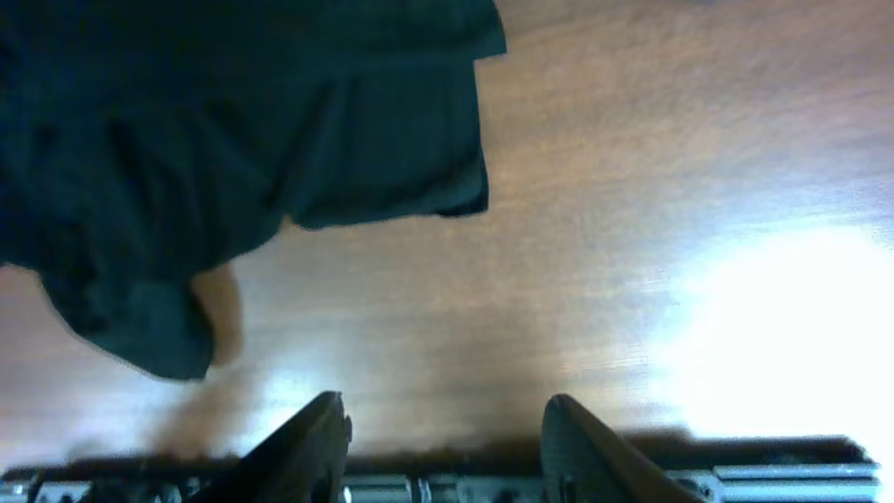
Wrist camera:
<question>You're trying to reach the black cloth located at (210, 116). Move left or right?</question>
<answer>From what I can see, left.</answer>
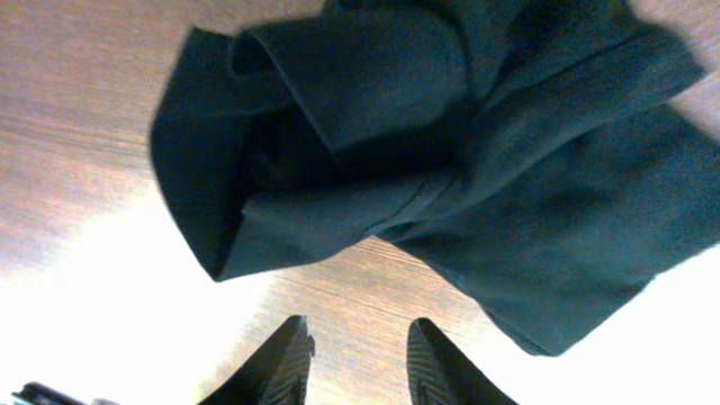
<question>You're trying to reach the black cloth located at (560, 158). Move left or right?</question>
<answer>From what I can see, right.</answer>
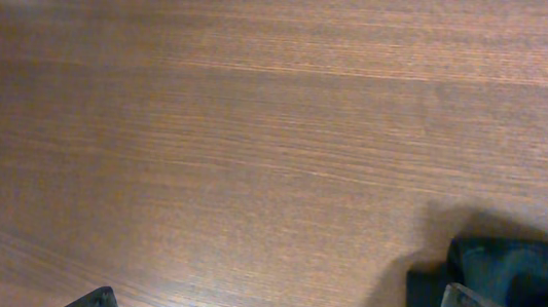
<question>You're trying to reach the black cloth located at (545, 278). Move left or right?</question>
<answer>From what I can see, right.</answer>
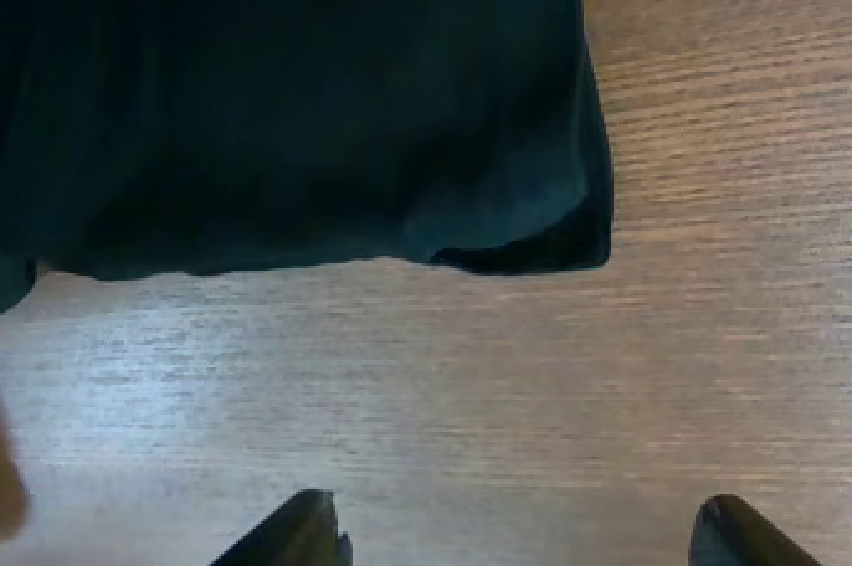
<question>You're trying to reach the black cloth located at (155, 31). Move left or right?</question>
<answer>From what I can see, left.</answer>
